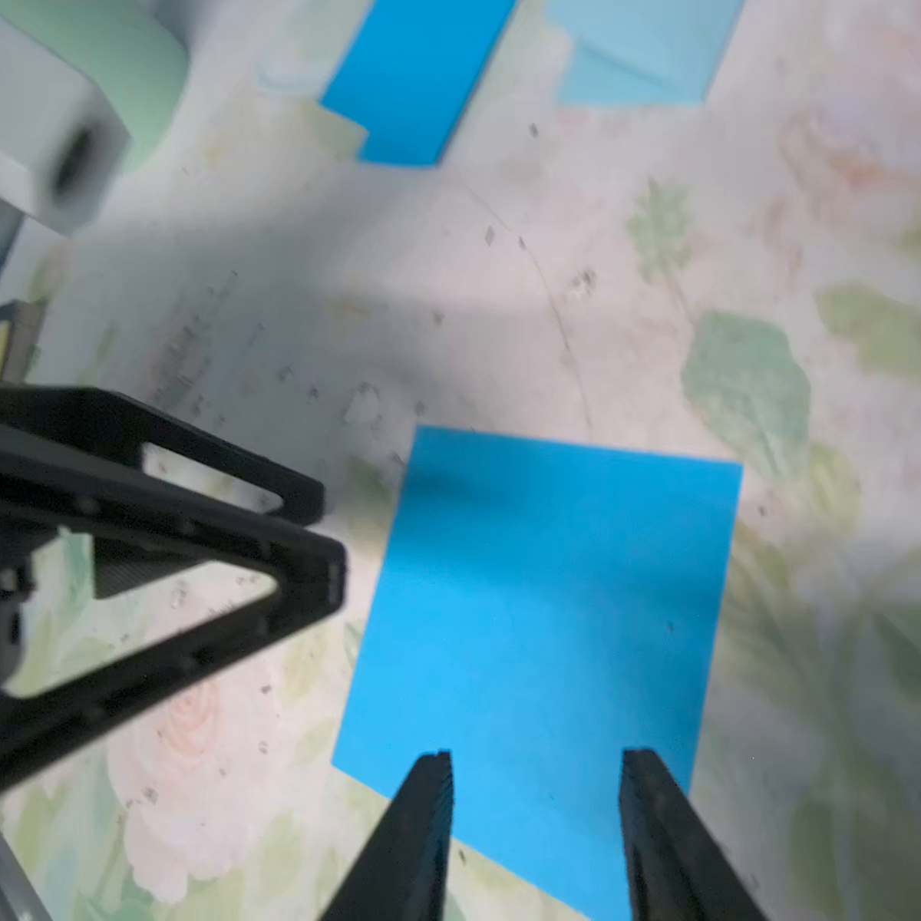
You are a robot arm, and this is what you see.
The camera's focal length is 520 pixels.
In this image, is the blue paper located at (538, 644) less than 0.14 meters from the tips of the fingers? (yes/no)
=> yes
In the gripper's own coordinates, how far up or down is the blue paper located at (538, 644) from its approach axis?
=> 0.029 meters down
